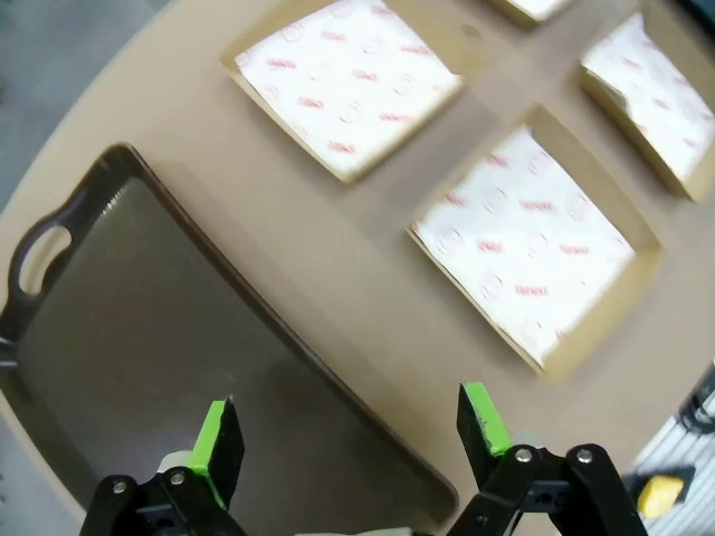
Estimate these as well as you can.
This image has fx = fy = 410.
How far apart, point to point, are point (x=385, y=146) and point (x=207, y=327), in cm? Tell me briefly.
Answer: The distance separating point (x=385, y=146) and point (x=207, y=327) is roughly 18.4 centimetres.
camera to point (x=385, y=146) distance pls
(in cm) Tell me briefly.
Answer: The depth of point (x=385, y=146) is 27.6 centimetres.
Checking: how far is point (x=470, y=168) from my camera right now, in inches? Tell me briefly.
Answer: Relative to the camera, point (x=470, y=168) sits at a depth of 10.4 inches.
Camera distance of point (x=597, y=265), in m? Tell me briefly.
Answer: Point (x=597, y=265) appears at a camera distance of 0.263 metres.
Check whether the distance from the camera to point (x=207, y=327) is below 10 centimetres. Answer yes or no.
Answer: no
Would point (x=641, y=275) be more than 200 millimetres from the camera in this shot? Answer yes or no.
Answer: yes
